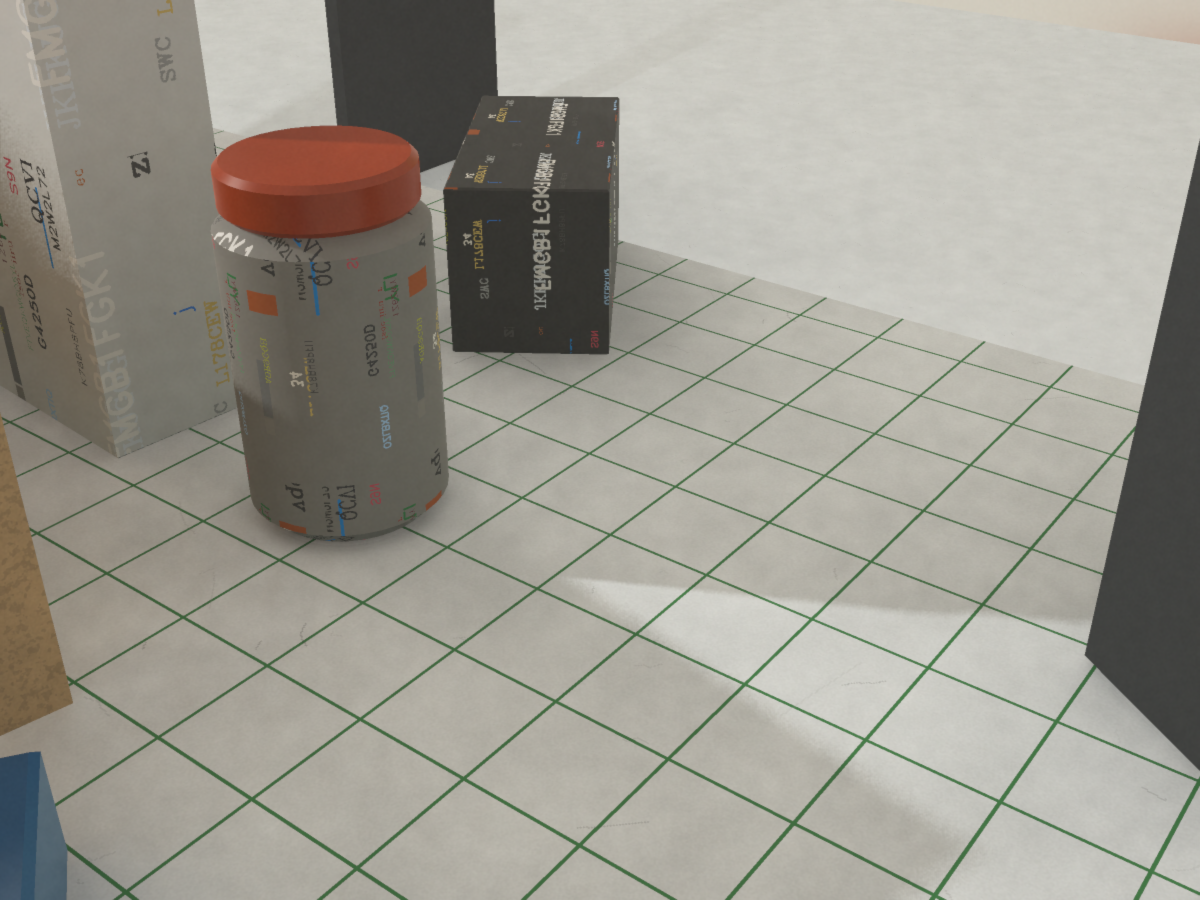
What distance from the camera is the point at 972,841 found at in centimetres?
31.7

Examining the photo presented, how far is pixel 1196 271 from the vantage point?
30.8 centimetres

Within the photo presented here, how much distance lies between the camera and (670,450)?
1.553ft

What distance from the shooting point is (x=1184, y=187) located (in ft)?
9.932

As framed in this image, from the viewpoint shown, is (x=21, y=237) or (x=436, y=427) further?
(x=21, y=237)

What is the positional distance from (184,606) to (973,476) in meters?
0.255

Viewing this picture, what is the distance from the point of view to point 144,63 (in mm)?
426

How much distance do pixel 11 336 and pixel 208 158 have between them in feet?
0.341

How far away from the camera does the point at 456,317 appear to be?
0.532 m

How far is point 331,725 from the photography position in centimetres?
35.2

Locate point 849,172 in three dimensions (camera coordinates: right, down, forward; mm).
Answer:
(568, -631, 3118)

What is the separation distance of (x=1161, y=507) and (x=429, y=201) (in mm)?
443

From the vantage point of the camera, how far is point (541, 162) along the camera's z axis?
1.743 feet

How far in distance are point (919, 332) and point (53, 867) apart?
1.267 feet

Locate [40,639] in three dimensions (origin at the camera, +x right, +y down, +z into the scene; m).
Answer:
(-0.141, 0.048, 0.346)

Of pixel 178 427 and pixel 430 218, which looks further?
pixel 178 427

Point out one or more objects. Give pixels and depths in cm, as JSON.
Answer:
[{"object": "box", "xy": [534, 226], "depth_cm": 51.2}]

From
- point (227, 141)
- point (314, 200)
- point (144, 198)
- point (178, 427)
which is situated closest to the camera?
point (314, 200)
